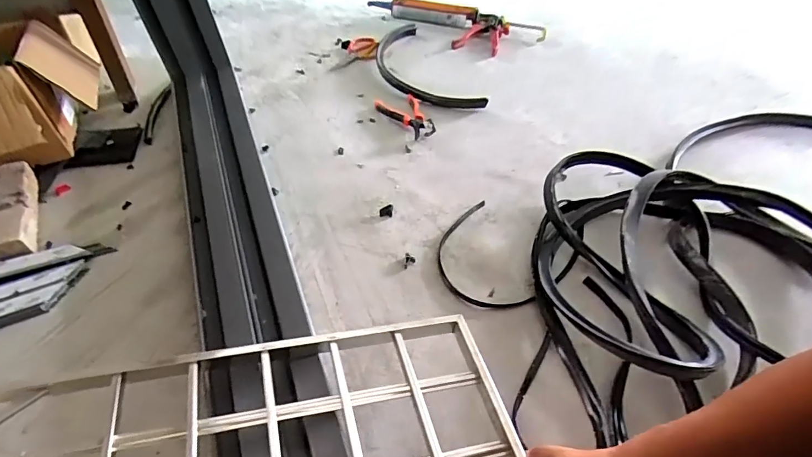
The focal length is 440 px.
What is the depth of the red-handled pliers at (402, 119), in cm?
97.4
